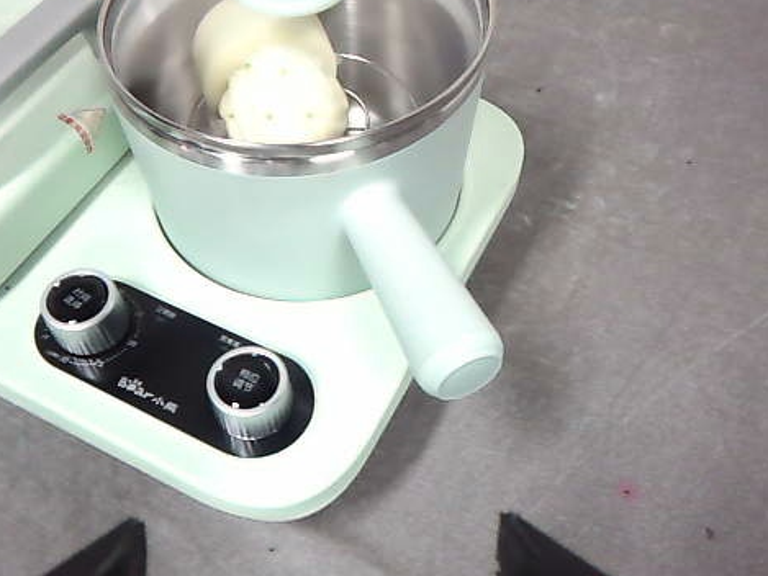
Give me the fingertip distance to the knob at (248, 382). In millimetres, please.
174 millimeters

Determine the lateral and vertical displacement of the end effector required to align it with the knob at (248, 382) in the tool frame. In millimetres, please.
left: 28 millimeters, down: 41 millimeters

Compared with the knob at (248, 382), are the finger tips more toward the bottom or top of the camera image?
bottom

